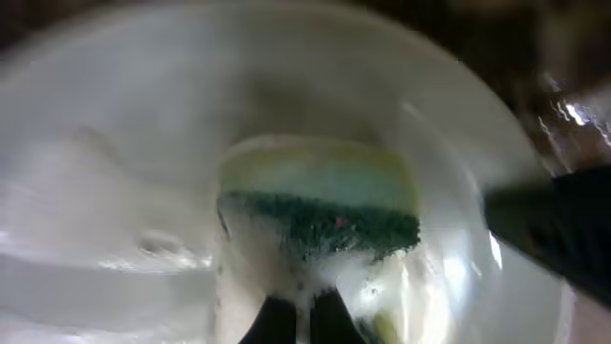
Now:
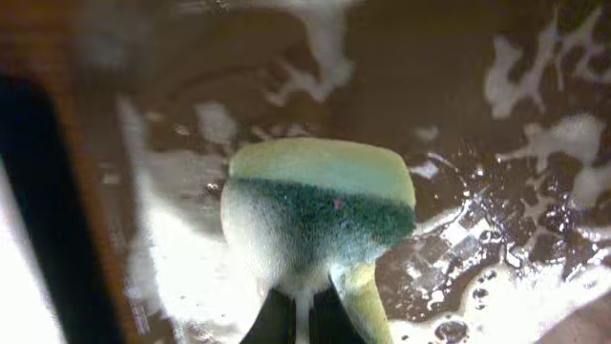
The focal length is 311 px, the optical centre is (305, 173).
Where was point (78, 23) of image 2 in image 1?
out of view
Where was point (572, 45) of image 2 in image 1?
out of view
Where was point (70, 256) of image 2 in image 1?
out of view
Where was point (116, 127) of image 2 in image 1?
out of view
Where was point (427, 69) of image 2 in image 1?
out of view
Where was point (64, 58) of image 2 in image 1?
out of view
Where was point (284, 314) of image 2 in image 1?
on the gripper
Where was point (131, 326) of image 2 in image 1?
out of view
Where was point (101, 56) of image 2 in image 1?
out of view
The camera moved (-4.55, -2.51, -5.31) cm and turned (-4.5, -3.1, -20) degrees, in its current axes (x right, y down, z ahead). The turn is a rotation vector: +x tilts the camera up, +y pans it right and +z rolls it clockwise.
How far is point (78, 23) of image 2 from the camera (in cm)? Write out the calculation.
Same point in image 1: out of view, so can't triangulate
Depth by eye ~ 12.4 cm
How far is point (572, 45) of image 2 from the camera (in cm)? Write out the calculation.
Same point in image 1: out of view, so can't triangulate
Depth by eye ~ 12.8 cm
